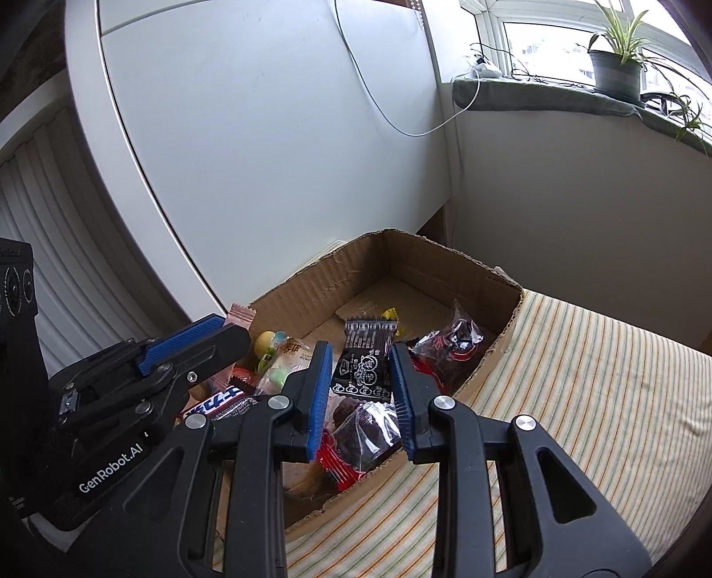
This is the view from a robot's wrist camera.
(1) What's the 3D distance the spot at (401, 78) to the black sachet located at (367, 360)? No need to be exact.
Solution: 53cm
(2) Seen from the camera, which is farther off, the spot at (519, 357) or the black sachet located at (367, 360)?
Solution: The spot at (519, 357)
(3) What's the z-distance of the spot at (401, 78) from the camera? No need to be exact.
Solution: 42cm
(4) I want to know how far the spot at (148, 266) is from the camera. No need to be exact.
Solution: 22cm
